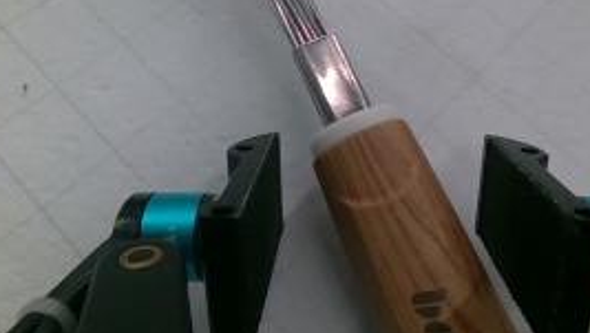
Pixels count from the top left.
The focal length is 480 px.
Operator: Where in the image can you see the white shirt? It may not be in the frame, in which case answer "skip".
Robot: skip
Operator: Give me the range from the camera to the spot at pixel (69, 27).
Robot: Approx. 0.128 m.
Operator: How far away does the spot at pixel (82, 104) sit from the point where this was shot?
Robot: Approx. 0.121 m.
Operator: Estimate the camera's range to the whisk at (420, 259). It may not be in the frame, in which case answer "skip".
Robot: Approx. 0.075 m.
